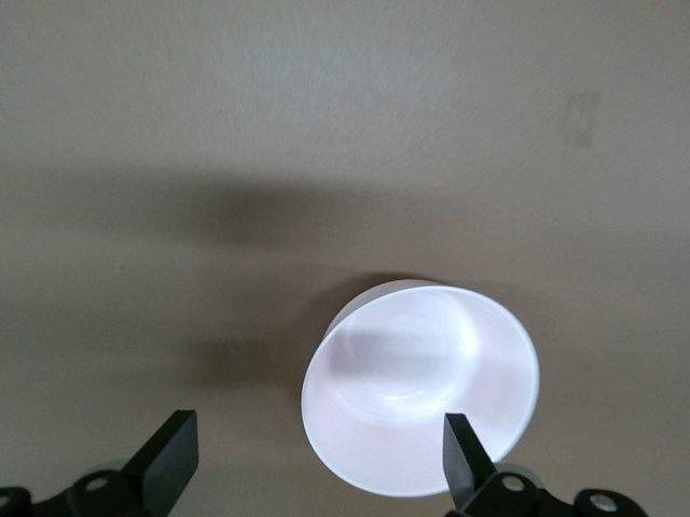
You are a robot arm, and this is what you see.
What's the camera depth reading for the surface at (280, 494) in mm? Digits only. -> 269
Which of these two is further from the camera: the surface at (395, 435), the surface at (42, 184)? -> surface at (395, 435)
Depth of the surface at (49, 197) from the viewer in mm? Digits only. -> 203
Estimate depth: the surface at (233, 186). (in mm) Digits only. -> 212
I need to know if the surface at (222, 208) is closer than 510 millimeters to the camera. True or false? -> True.
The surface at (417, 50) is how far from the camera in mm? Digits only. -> 203
